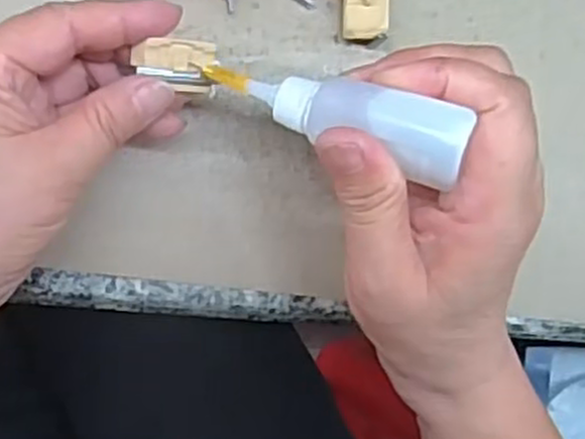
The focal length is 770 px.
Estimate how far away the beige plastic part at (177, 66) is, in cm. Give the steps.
Endpoints: (133, 48), (214, 60)
Actual size: about 2.9 cm
Size in the image = sqrt((214 - 133)^2 + (60 - 48)^2) = 82 px
Distance from the camera = focal length * actual size / size in the image = 770 * 2.9 / 82 = 27.2 cm
